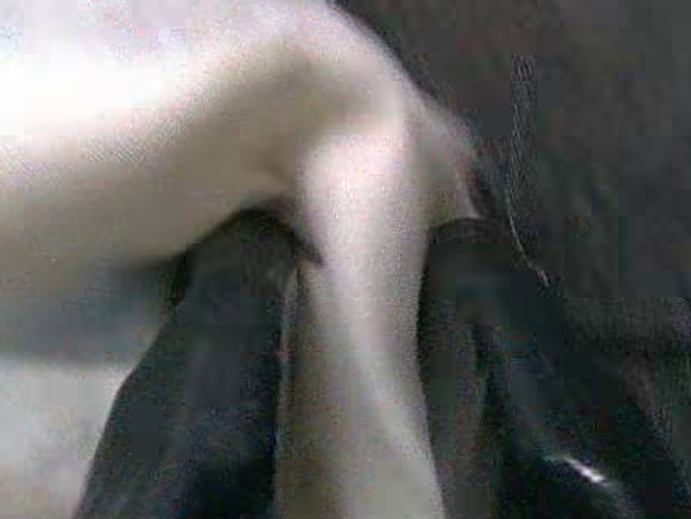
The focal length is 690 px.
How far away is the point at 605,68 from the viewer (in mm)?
144

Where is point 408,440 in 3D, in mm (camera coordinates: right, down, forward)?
(7, 21, 84)

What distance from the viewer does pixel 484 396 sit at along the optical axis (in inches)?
2.67

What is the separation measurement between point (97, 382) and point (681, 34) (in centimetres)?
12.1

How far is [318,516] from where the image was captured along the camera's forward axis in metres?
0.091

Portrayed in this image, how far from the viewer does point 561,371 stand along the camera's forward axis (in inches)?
2.56

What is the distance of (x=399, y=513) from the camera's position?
0.289 ft

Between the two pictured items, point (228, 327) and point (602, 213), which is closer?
point (228, 327)

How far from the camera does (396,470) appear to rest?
0.281 feet

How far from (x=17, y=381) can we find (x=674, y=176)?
114mm

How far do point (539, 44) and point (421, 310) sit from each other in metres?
0.101

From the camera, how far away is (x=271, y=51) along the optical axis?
0.078m

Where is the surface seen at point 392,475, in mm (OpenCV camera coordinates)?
(5, 26, 86)

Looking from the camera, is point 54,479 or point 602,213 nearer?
point 54,479

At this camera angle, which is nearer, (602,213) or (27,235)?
(27,235)

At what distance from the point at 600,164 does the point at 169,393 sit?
0.108 meters

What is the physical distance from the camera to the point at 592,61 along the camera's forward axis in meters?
0.147

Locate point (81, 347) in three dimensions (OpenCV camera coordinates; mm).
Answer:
(-32, 10, 81)

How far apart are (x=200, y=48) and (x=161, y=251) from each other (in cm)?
2.4

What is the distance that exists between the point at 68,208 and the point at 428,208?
4.1 cm

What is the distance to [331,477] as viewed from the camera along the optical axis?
0.288ft
